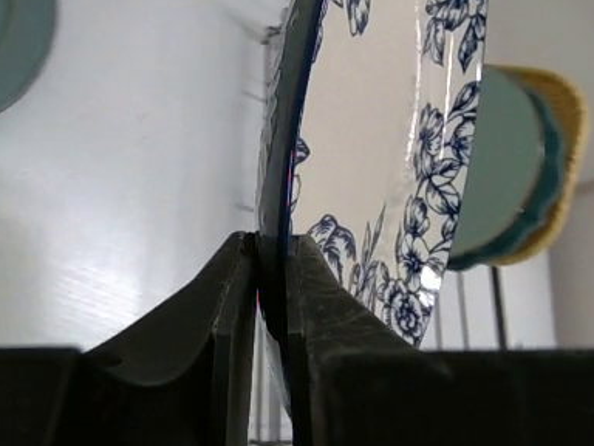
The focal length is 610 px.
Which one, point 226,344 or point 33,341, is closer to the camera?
point 226,344

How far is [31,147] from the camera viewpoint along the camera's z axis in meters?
0.386

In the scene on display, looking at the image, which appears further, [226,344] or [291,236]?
[291,236]

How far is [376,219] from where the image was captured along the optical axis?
202 mm

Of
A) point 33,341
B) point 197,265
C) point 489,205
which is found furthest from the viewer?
point 489,205

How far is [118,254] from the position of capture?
41.8cm

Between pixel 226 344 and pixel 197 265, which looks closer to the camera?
pixel 226 344

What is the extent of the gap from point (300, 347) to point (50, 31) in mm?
381

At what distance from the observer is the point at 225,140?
0.514 meters

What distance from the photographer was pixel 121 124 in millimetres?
439

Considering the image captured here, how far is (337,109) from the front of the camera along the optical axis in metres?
0.166

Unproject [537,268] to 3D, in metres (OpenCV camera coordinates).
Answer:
(0.376, 0.070, 0.952)

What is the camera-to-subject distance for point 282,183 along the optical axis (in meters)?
0.118

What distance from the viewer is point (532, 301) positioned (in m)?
0.909

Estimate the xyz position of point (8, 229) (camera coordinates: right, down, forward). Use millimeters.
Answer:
(-175, 4, 365)

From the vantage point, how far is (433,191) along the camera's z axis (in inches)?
8.97

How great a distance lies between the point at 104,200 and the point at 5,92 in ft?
0.313

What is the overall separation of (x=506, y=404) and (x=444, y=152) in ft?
0.671

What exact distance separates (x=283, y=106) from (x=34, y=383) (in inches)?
3.57

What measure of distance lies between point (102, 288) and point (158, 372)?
1.163 ft

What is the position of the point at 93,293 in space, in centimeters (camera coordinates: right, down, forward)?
(-13.3, 4.6, 39.9)

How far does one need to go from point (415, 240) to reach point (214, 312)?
0.143m

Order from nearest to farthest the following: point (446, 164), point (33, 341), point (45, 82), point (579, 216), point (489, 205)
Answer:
point (446, 164) → point (33, 341) → point (45, 82) → point (489, 205) → point (579, 216)
